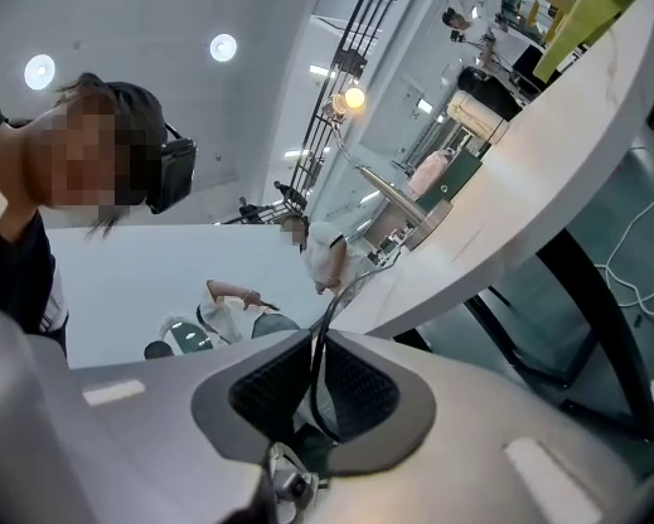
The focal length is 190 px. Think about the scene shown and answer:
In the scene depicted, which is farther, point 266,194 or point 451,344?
point 266,194

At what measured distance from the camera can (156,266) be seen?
1.578m

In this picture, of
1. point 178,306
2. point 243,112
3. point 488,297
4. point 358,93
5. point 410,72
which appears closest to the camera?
point 358,93

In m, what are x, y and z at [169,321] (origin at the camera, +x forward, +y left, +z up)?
(1.402, 1.402, -0.583)

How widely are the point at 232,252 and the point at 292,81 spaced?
15.564ft

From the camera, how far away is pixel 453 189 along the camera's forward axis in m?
0.462

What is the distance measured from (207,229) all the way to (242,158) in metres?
4.156

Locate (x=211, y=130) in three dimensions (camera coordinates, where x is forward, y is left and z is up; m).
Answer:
(3.666, 2.964, 3.289)

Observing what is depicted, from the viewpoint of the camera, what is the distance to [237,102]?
352.2cm

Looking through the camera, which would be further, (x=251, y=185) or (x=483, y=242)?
(x=251, y=185)

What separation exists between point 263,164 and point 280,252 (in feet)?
13.177

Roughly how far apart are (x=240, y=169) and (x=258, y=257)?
470.7 centimetres

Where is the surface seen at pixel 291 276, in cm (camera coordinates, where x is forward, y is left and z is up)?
(222.6, 41.4, -17.4)

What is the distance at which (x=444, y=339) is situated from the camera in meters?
1.279

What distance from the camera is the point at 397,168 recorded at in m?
2.751

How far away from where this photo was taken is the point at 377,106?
7.958 ft

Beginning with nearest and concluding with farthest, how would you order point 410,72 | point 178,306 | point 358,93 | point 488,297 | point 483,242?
1. point 483,242
2. point 358,93
3. point 488,297
4. point 178,306
5. point 410,72

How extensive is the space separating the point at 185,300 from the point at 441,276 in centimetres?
206.8

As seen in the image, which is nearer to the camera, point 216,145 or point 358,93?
point 358,93

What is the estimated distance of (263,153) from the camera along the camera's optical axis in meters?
4.705

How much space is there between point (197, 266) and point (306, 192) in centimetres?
354.4

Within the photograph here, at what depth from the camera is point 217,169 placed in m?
4.709

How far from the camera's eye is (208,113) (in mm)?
3290
